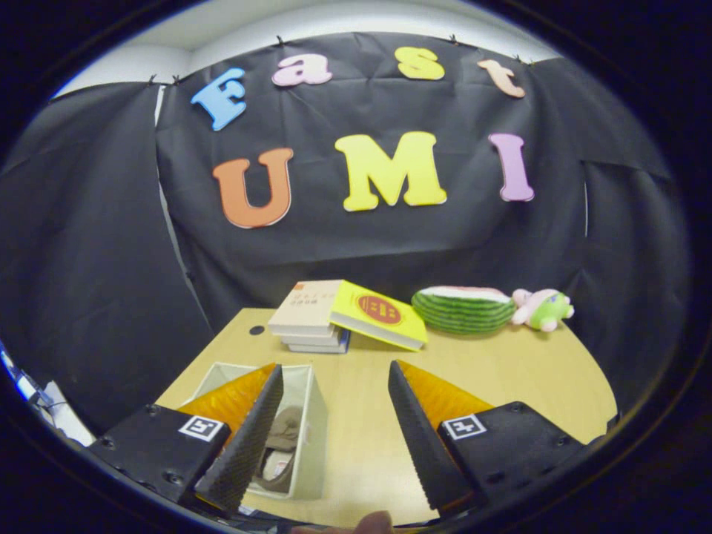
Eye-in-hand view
**how far away is the spot at (x=325, y=241) from the camera in this shot
Answer in mm.**
800 millimetres

**how far away is the spot at (x=288, y=319) from the camera in this shot
Answer in mm.**
574 millimetres

**how far away is the spot at (x=362, y=240) from the camera in this shot
Answer in mm.**
794 millimetres

**how far away is the spot at (x=314, y=208) from the camera in this shot
Answer in mm.**
761 millimetres

**how far away is the spot at (x=163, y=373) from the camera in this shot
Answer in mm.**
661 millimetres

**how far away is the spot at (x=277, y=347) from the camera in this shot
Answer in mm.**
647 millimetres

